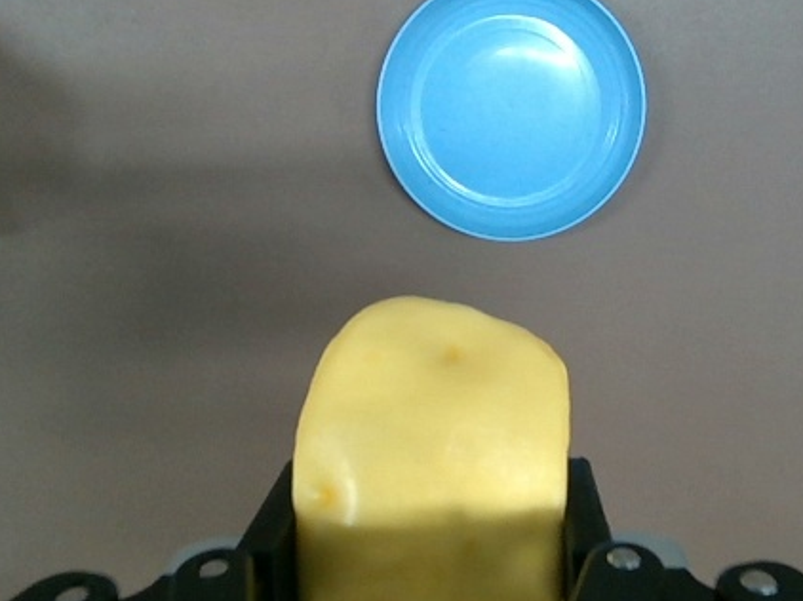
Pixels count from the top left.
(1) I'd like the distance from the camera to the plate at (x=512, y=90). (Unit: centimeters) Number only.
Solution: 55.5
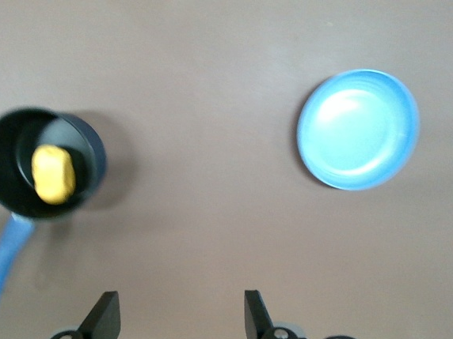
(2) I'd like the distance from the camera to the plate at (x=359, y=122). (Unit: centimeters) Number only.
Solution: 51.9
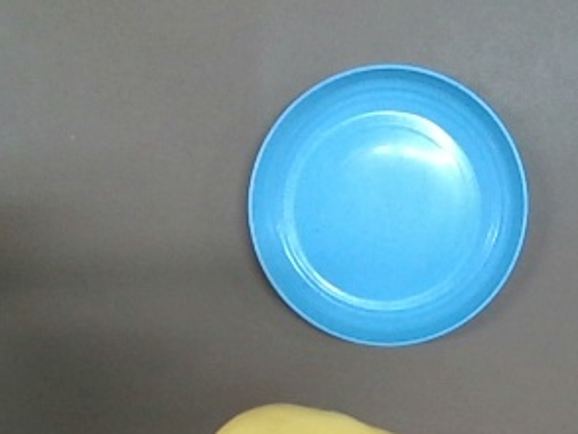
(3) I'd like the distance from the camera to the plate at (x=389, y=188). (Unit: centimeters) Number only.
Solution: 55.4
